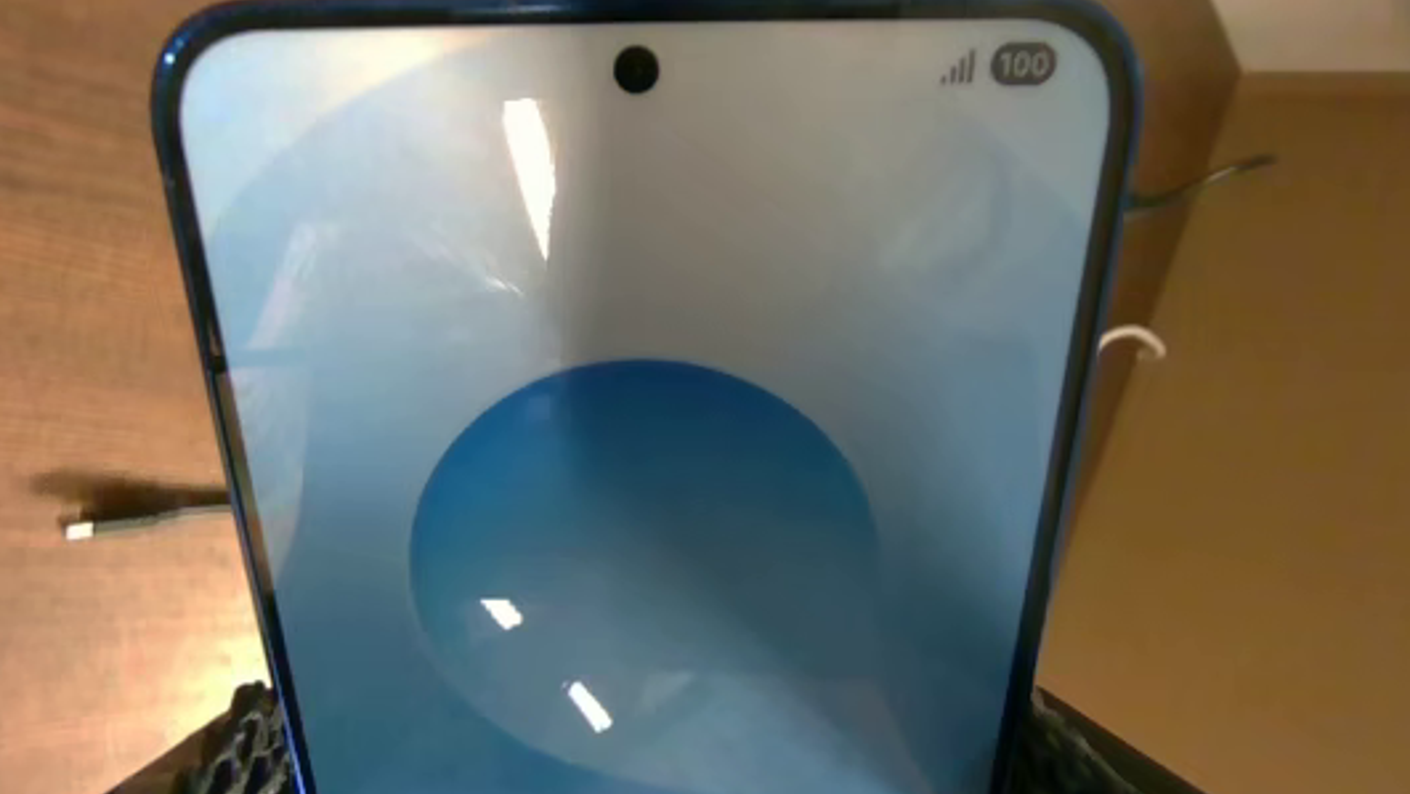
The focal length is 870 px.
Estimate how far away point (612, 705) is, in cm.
8.7
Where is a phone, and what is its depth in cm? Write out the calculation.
Location: (646, 256)
Opposite edges: (224, 448), (1071, 448)
Apparent span = 1071 - 224 = 847 px
True span ≈ 7.5 cm
Depth = focal length · true span / apparent span = 870 · 7.5 / 847 = 7.7 cm
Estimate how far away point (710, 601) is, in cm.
8.3
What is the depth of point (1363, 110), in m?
0.793
